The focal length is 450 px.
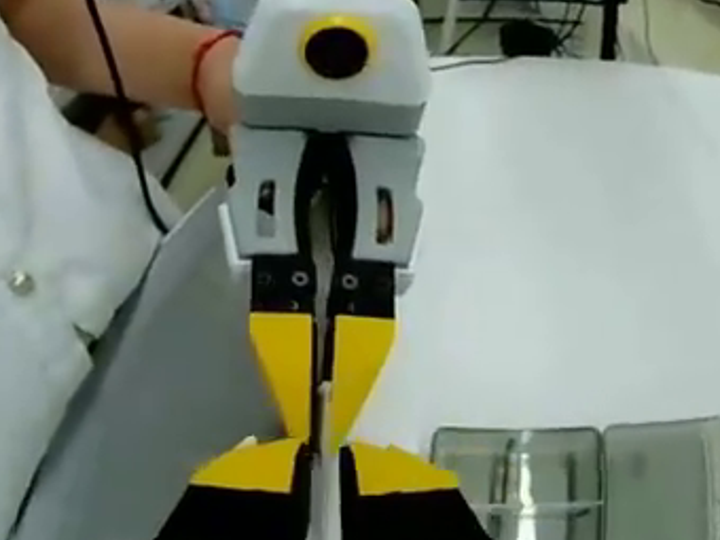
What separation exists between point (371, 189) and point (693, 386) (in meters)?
0.33

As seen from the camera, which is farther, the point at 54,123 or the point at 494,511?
the point at 494,511

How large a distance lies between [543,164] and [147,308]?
0.44 meters

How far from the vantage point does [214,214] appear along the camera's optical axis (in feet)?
1.00

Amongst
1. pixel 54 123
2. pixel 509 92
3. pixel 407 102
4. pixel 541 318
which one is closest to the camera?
pixel 407 102

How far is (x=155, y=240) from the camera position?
0.28m

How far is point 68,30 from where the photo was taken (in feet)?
0.73

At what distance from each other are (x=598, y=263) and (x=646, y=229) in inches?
3.27

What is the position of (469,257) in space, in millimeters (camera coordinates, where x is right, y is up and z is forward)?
(104, 11, 418)

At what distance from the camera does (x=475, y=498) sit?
0.28 metres

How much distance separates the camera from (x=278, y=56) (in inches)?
5.59

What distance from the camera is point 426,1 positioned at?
2370 mm

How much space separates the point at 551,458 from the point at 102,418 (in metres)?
0.30

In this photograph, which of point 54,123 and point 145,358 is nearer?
point 54,123

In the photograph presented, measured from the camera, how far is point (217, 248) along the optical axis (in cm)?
30.5

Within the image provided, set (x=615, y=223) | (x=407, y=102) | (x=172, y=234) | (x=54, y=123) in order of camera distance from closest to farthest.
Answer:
(x=407, y=102) → (x=54, y=123) → (x=172, y=234) → (x=615, y=223)

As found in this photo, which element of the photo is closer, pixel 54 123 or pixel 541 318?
pixel 54 123

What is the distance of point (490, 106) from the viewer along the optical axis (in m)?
0.57

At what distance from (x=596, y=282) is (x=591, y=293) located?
0.01 m

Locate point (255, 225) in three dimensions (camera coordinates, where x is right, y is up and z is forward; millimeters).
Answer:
(-38, 16, 160)

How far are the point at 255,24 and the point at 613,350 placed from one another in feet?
1.16

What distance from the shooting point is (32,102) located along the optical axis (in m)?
0.18

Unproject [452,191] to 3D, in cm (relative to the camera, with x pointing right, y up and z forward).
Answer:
(10.1, 8.4, 47.7)
